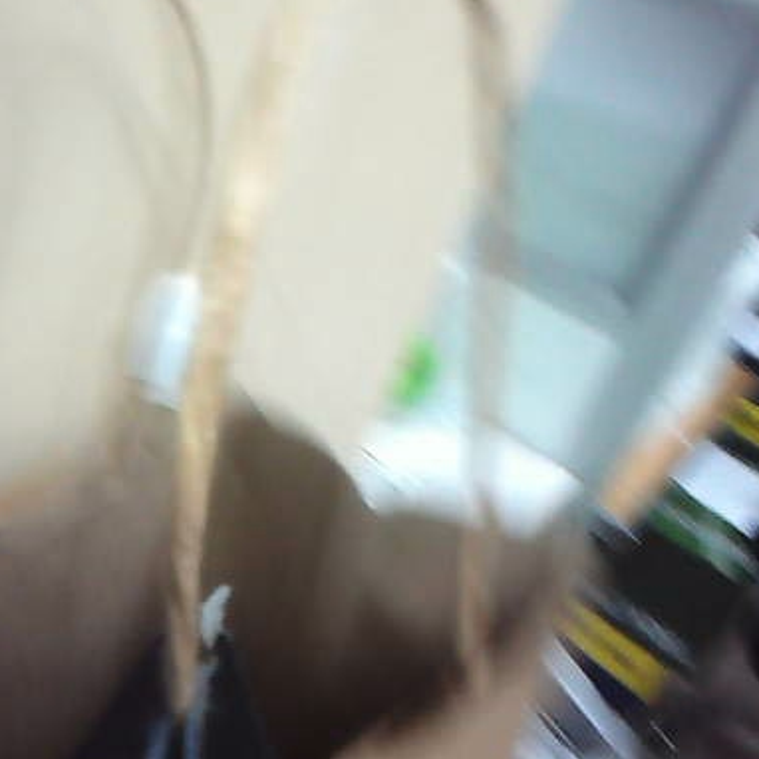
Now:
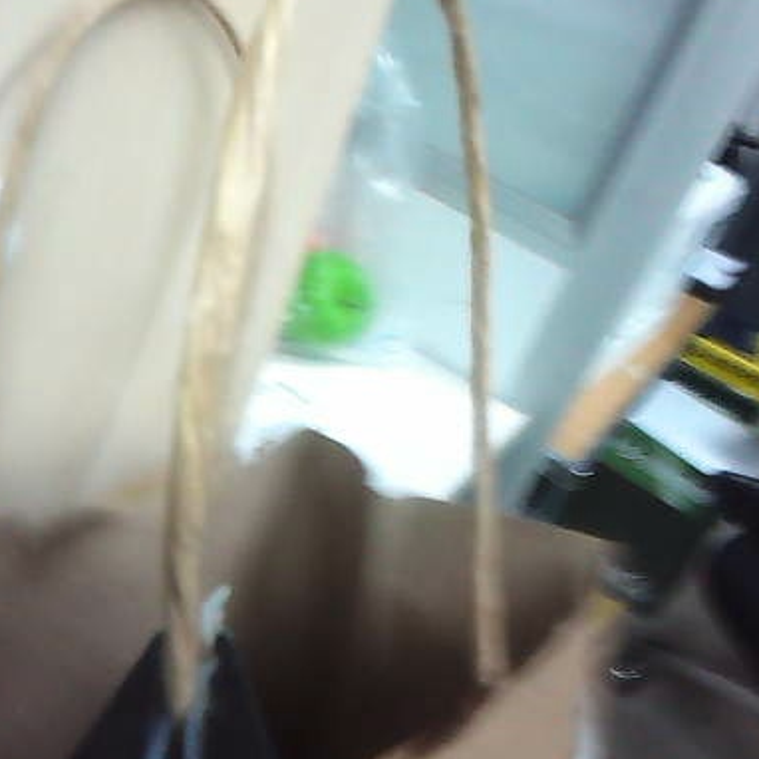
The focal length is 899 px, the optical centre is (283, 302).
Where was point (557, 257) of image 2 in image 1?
[609, 330]
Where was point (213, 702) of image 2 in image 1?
on the gripper
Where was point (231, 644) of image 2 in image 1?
on the gripper
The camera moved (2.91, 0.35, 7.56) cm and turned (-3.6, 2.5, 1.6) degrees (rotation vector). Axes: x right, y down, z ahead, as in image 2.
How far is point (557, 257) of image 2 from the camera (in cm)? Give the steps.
Same point in image 1: (609, 330)
Lens distortion: small
Corrected for the turn = (609, 330) rotated by (3.6, -2.5, -1.6) degrees = (565, 265)
Parallax in x = 565 − 557 = 8 px, too small to triangulate
Estimated depth ≈ 70.2 cm
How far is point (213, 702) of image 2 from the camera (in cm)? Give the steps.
Same point in image 1: it moves with the camera, so can't triangulate
Estimated depth ≈ 8.4 cm
